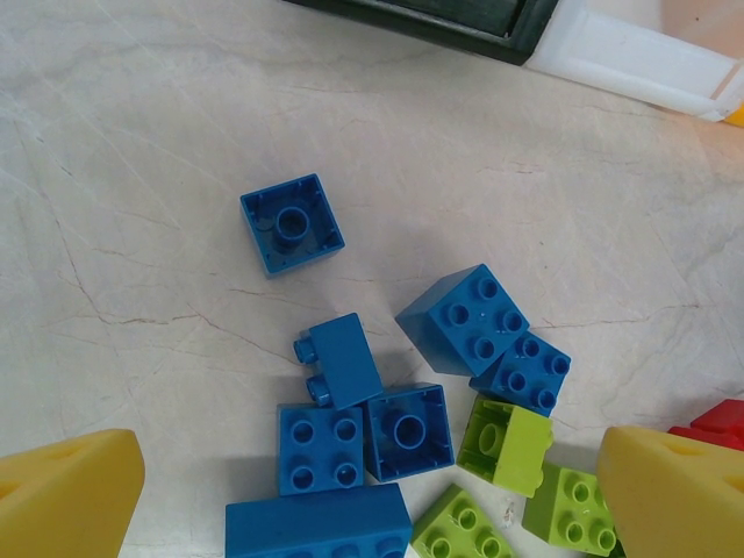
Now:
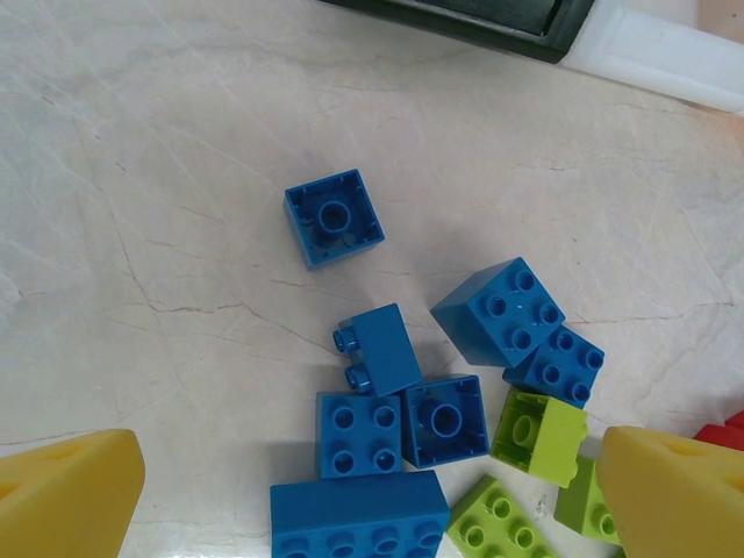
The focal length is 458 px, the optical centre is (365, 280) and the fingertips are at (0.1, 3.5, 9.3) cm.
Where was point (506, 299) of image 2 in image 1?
[468, 307]
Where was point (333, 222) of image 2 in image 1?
[292, 229]
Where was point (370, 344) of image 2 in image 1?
[329, 355]
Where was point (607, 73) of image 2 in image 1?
[571, 76]
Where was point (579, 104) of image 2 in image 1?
[546, 106]
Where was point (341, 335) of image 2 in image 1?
[299, 346]
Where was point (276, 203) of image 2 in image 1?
[234, 209]
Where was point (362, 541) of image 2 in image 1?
out of view
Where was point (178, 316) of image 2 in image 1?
[130, 328]
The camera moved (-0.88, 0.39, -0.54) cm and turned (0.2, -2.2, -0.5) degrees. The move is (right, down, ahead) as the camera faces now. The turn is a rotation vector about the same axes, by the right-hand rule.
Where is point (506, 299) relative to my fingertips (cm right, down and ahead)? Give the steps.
In image 1: (468, 307)
Lens distortion: small
Corrected for the turn = (468, 307) rotated by (-0.2, 2.2, 0.5) degrees = (486, 310)
Shift in x = 486 - 506 = -20 px
Pixels from centre = 486 - 365 = 121 px
Depth = (focal length * move right - pixels from centre * move ahead) / shift = (458 * (-0.88) - 121 * (-0.54)) / (-20) = (-403.04 - (-65.34)) / (-20) = -337.7 / (-20) = 16.9 cm
Right of the camera = (x - centre x) * depth / focal length = (506 - 365) * 16.9 / 458 = 5.2 cm
Down from the camera = (y - centre y) * depth / focal length = (299 - 280) * 16.9 / 458 = 0.7 cm
From the fingertips = (right, down, depth) - fingertips = (5.2, 0.7, 16.9) - (0.1, 3.5, 9.3) = (5.1, -2.8, 7.6) cm
Between the fingers? no
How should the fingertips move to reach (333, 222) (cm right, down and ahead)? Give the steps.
In image 1: (292, 229)
Lens distortion: small
Corrected for the turn = (292, 229) rotated by (-0.2, 2.2, 0.5) degrees = (310, 230)
Shift in x = 310 - 333 = -23 px
Pixels from centre = 310 - 365 = -55 px
Depth = (focal length * move right - pixels from centre * move ahead) / shift = (458 * (-0.88) - (-55) * (-0.54)) / (-23) = (-403.04 - 29.7) / (-23) = -432.74 / (-23) = 18.8 cm
Right of the camera = (x - centre x) * depth / focal length = (333 - 365) * 18.8 / 458 = -1.3 cm
Down from the camera = (y - centre y) * depth / focal length = (222 - 280) * 18.8 / 458 = -2.4 cm
From the fingertips = (right, down, depth) - fingertips = (-1.3, -2.4, 18.8) - (0.1, 3.5, 9.3) = (-1.4, -5.9, 9.5) cm
Between the fingers? no
